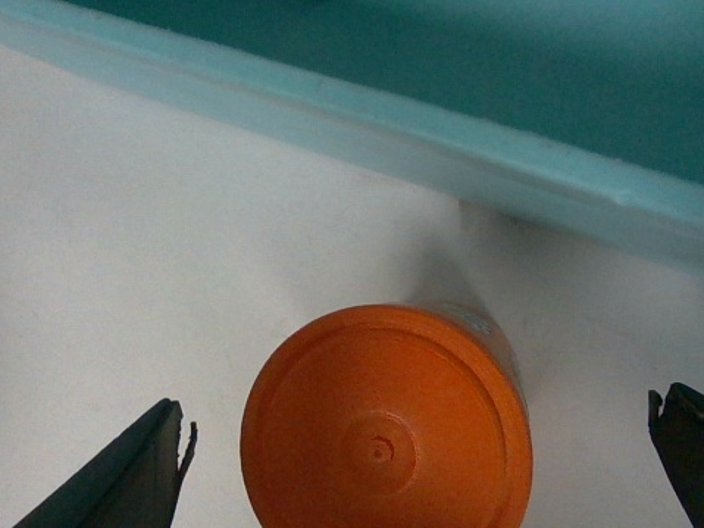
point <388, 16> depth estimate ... 17.4 centimeters
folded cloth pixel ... not in this picture
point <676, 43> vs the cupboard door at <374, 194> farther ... not visible
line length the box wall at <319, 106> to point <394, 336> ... 3.8 centimeters
